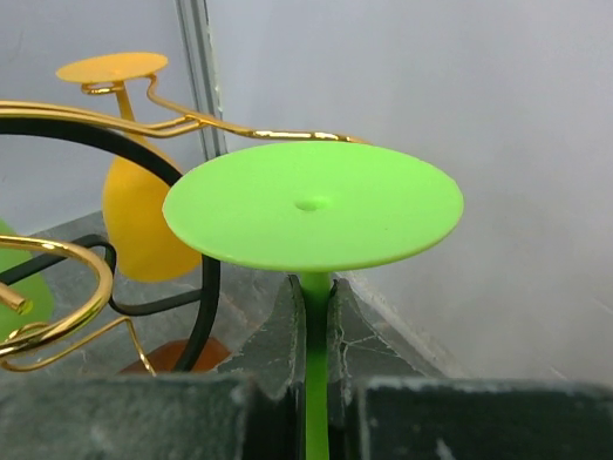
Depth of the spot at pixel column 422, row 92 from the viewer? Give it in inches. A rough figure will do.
The spot at pixel column 422, row 92 sits about 13in away.
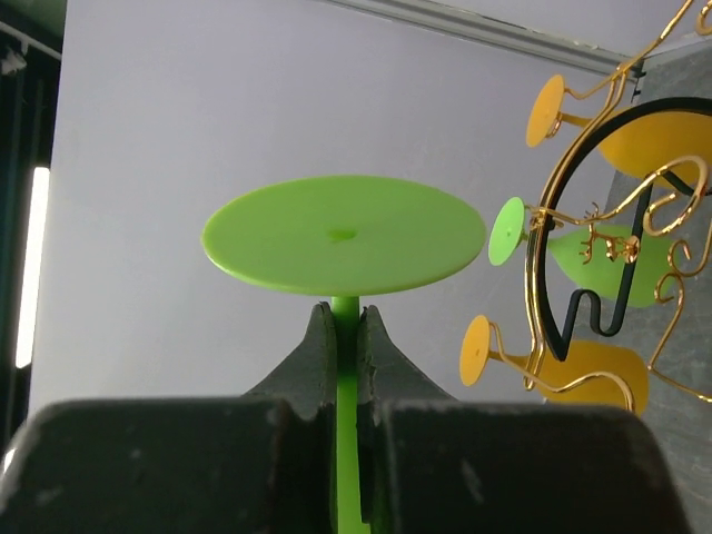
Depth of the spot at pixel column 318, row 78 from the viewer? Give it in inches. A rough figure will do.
The spot at pixel column 318, row 78 sits about 28in away.
